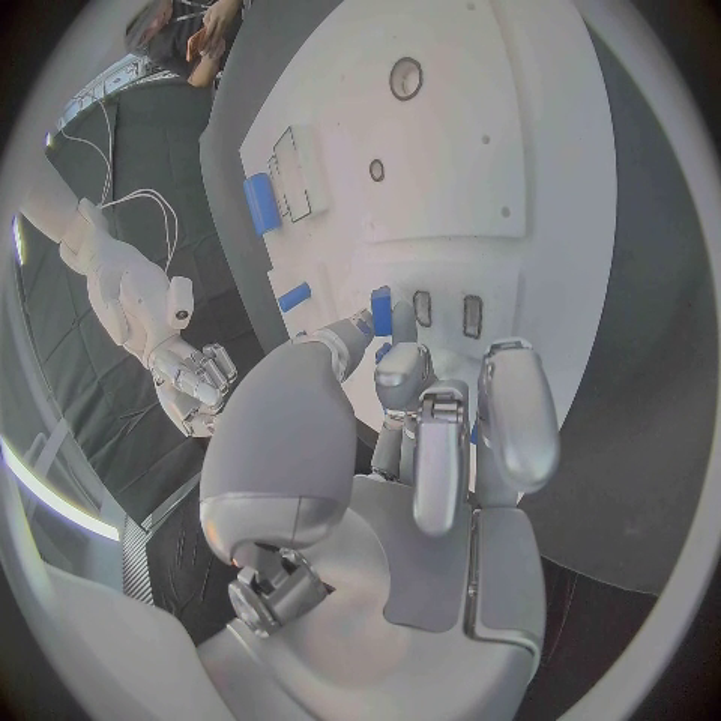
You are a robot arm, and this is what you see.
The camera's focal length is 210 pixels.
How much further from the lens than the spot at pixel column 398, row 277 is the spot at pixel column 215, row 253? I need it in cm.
64.9 centimetres
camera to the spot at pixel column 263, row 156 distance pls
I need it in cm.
18.3 centimetres
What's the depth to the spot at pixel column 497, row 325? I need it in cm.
10.6 centimetres
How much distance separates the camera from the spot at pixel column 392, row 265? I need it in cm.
14.6 centimetres
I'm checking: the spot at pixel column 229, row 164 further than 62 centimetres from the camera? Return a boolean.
False
